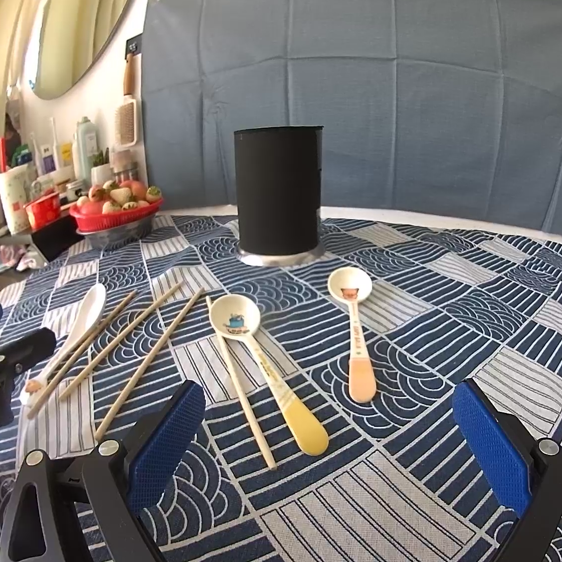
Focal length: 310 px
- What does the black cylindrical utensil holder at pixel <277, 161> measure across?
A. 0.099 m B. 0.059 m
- A
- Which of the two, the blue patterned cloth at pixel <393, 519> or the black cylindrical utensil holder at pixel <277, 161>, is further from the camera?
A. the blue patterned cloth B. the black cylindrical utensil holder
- B
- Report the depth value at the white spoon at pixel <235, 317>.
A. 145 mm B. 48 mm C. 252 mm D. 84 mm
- C
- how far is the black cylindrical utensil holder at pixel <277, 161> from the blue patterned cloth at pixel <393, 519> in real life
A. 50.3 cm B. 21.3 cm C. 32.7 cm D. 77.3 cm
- C
